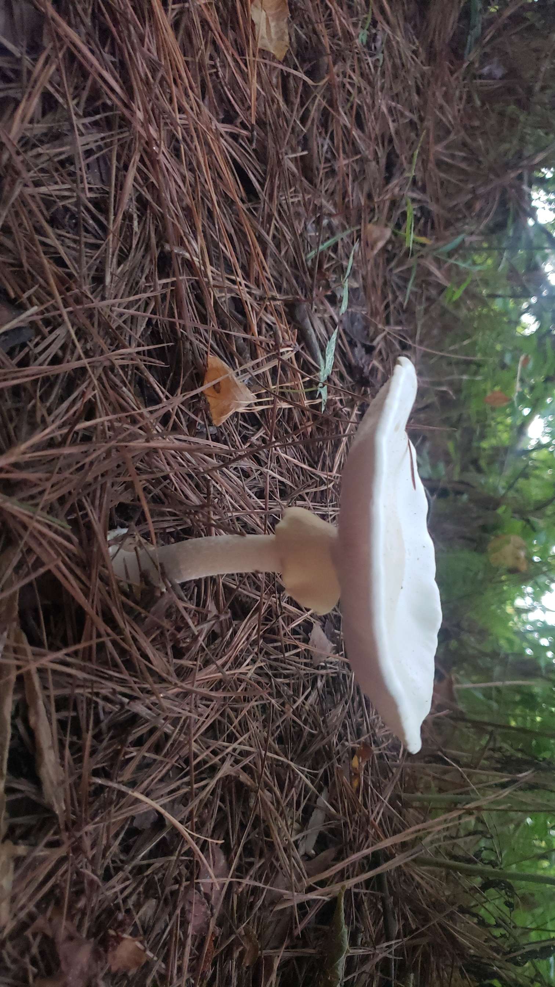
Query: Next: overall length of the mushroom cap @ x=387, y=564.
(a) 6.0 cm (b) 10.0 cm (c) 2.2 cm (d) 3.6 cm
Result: b
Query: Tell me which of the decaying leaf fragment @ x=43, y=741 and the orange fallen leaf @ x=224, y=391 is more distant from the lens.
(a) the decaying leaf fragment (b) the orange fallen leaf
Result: b
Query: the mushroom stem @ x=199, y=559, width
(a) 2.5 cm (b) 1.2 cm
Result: b
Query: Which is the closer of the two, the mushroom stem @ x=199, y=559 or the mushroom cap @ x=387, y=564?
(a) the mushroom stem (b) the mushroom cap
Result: b
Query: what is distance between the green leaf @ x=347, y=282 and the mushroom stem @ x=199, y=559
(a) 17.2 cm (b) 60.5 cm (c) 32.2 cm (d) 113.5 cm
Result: a
